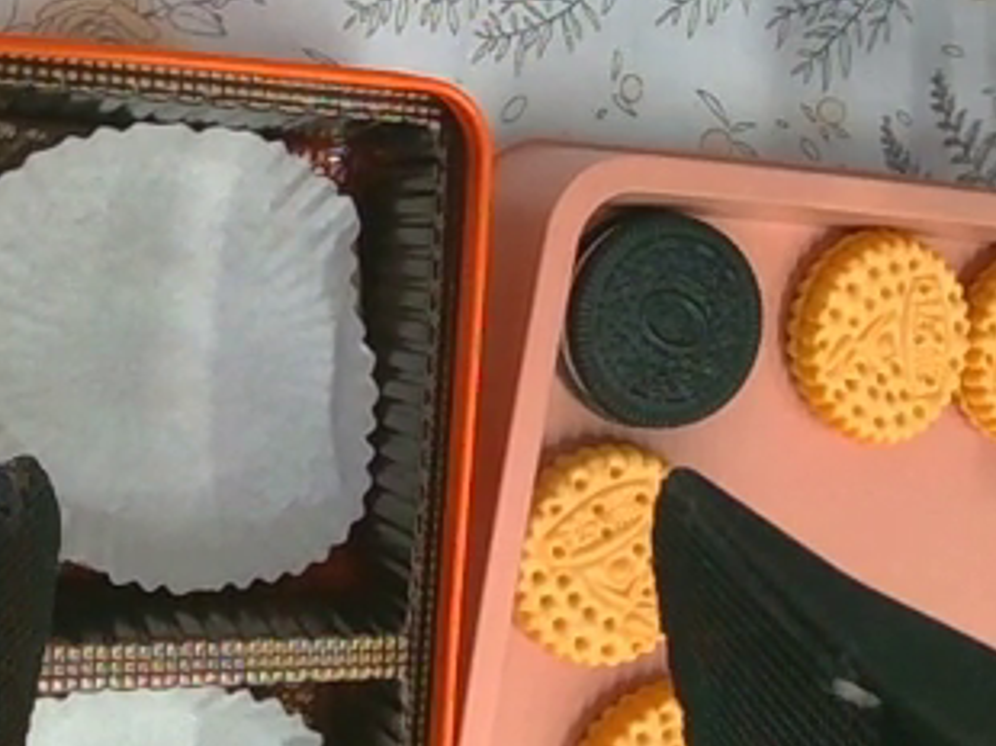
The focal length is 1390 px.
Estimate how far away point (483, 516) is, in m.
0.277
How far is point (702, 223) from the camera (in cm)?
31.1
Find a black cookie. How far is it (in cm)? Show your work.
Position in the image: (660, 326)
Edges: (661, 213), (661, 426)
Size in the image = 426 - 213 = 213 px
Actual size: about 4.5 cm
Depth = focal length * actual size / size in the image = 1390 * 4.5 / 213 = 29.4 cm
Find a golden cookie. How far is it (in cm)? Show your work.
Position in the image: (878, 310)
Edges: (878, 229), (878, 442)
Size in the image = 442 - 229 = 213 px
Actual size: about 4.9 cm
Depth = focal length * actual size / size in the image = 1390 * 4.9 / 213 = 32.0 cm
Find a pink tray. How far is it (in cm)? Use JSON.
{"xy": [936, 512], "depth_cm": 33.7}
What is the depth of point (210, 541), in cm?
27.3
